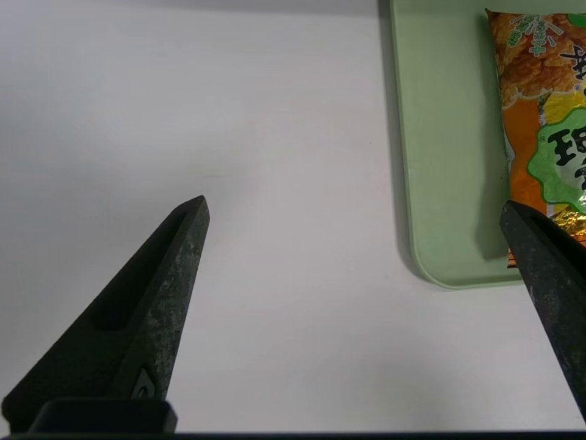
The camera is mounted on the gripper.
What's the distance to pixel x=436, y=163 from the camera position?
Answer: The camera is separated from pixel x=436, y=163 by 30.9 cm.
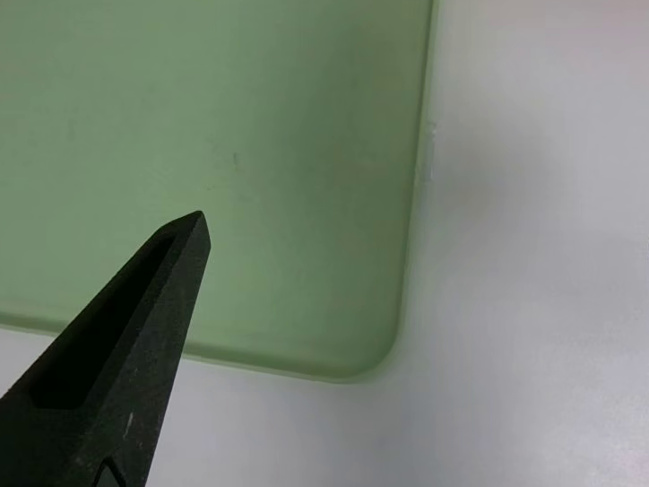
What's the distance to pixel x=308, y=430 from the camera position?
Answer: The camera is separated from pixel x=308, y=430 by 31.5 cm.
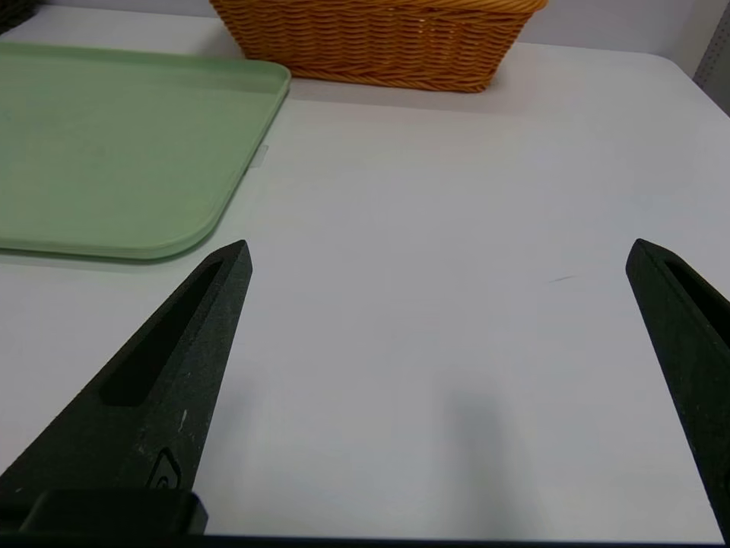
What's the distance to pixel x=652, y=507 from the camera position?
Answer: The camera is separated from pixel x=652, y=507 by 17.3 cm.
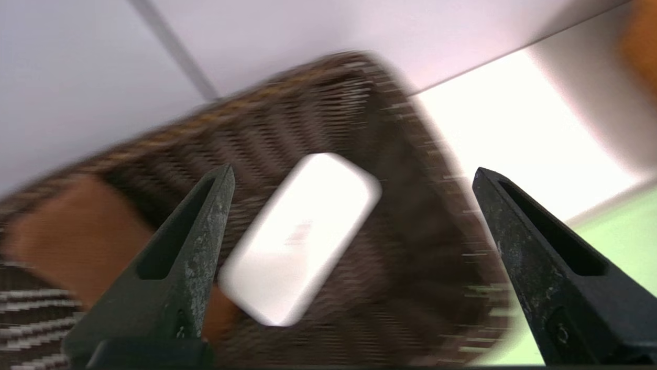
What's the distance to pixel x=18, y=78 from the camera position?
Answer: The camera is separated from pixel x=18, y=78 by 15.3 cm.
